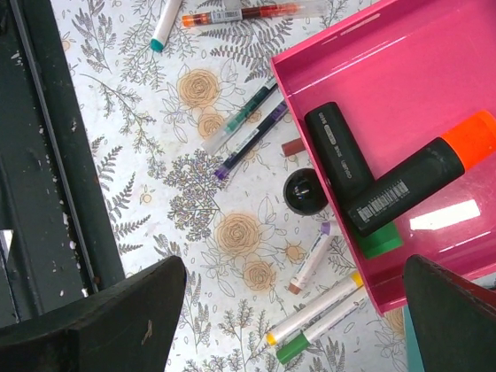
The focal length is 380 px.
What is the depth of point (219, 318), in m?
0.342
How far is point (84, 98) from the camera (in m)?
0.364
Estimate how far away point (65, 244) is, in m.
0.345
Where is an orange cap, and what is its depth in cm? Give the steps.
Position in the image: (476, 137)
Edges: (463, 121), (487, 155)
Apparent size = sqrt((487 - 463)^2 + (155 - 121)^2) = 42 px
Physical size ≈ 2.5 cm
Depth = focal length * physical size / apparent size = 380 * 2.5 / 42 = 22.6 cm
